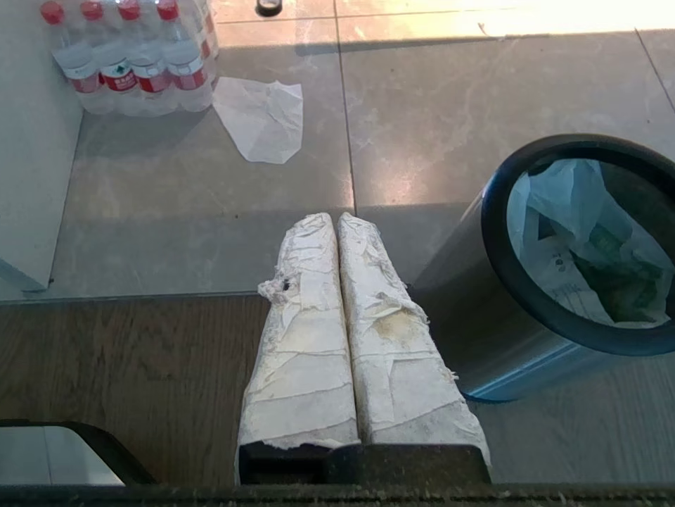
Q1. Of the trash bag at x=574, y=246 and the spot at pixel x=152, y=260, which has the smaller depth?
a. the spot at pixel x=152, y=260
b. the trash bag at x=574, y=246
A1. b.

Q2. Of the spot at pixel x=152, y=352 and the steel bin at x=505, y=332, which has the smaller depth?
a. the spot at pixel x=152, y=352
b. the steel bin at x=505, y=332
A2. b.

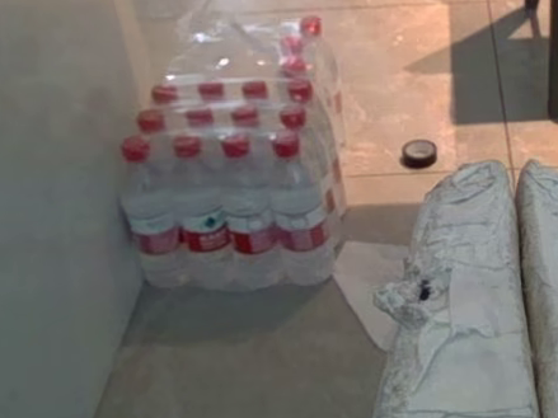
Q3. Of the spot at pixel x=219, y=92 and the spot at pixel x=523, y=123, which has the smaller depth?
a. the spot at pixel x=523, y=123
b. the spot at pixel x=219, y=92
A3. b.

